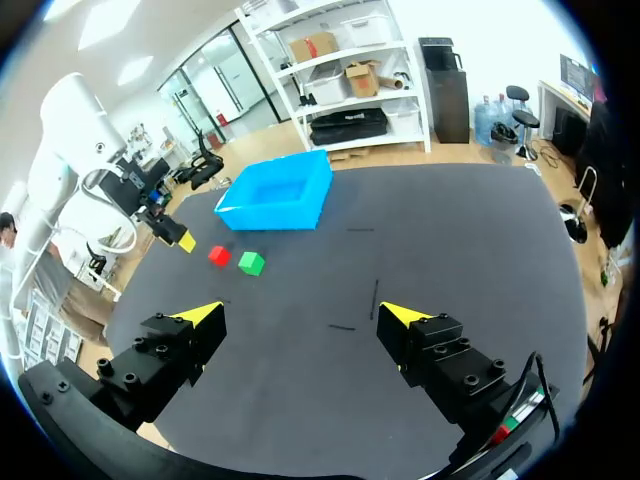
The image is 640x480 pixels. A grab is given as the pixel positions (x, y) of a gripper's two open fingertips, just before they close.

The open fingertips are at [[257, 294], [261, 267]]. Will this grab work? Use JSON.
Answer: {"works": false, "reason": "finger_hits_object"}

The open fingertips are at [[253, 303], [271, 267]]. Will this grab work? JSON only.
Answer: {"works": false, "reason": "misses"}

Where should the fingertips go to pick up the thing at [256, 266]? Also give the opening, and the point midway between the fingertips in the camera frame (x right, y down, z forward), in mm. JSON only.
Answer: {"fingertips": [[253, 249], [254, 285]], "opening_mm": 83, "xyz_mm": [-99, 60, 373]}

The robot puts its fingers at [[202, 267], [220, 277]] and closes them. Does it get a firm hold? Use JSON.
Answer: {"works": false, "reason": "misses"}

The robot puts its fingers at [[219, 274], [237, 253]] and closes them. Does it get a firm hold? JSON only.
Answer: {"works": false, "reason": "misses"}

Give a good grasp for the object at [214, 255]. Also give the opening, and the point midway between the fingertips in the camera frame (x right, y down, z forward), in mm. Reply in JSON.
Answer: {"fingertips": [[213, 267], [230, 247]], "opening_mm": 58, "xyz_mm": [-185, 53, 425]}

